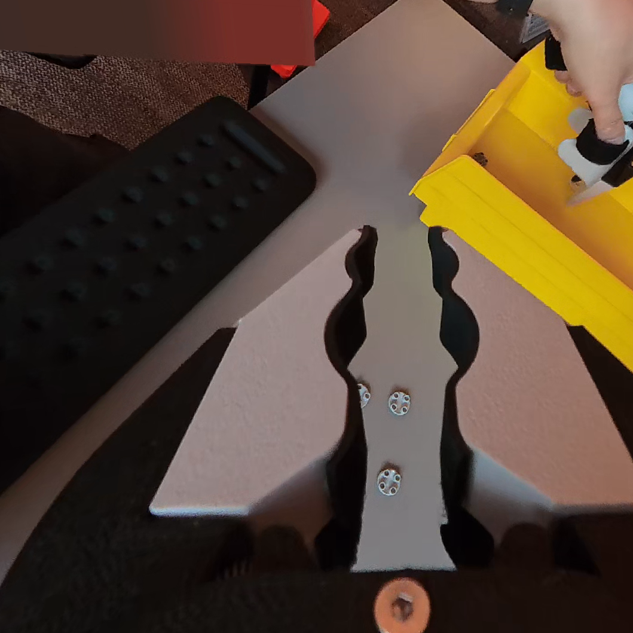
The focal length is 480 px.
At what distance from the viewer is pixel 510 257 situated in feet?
1.134

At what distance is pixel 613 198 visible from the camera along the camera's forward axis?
447 mm

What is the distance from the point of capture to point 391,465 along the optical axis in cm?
32.6

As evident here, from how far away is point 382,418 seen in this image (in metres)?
0.335

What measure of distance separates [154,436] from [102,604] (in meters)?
0.023

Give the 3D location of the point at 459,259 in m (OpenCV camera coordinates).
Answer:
(0.035, -0.014, 0.111)

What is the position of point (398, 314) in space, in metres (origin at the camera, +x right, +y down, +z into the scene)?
(0.064, -0.002, 0.361)

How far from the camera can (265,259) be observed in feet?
1.158

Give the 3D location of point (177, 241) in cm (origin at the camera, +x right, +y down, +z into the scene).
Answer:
(-8.4, -4.9, 32.3)

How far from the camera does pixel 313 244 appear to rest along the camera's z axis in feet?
1.196

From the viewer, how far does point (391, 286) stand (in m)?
0.367

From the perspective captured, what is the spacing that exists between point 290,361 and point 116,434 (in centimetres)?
2.8

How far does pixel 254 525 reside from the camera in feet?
0.224

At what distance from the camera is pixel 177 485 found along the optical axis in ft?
0.243

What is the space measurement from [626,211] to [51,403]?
1.659 ft

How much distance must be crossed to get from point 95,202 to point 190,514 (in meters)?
0.291
